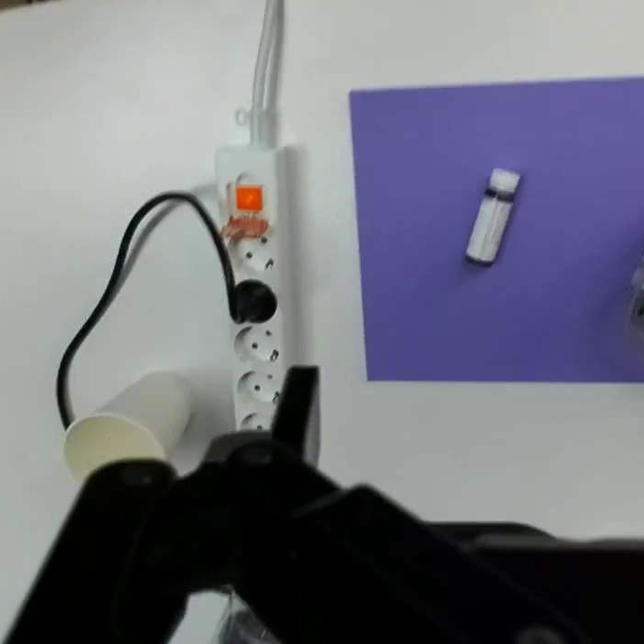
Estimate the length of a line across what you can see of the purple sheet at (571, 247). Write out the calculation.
Real size ≈ 25.6 cm
Opposite edges: (564, 81), (578, 382)
Size in the image = √((578 - 564)² + (382 - 81)²) = 301 px
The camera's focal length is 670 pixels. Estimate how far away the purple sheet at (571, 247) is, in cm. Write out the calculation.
Distance from the camera = focal length · real size / size in the image = 670 · 25.6 / 301 = 57.0 cm
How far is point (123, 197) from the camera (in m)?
0.58
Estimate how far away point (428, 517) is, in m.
0.67
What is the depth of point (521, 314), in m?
0.58
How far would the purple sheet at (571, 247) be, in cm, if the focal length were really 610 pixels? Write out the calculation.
Distance from the camera = focal length · real size / size in the image = 610 · 25.6 / 301 = 51.9 cm
